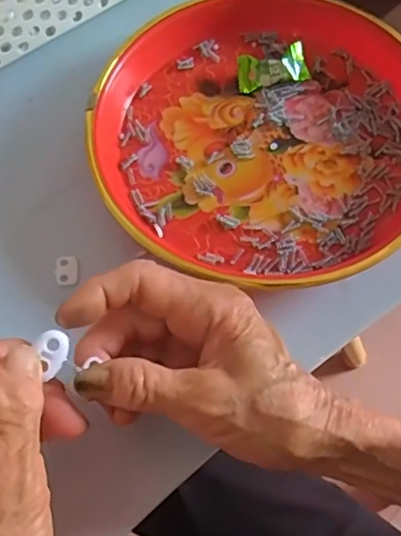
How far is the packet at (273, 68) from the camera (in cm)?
38.9
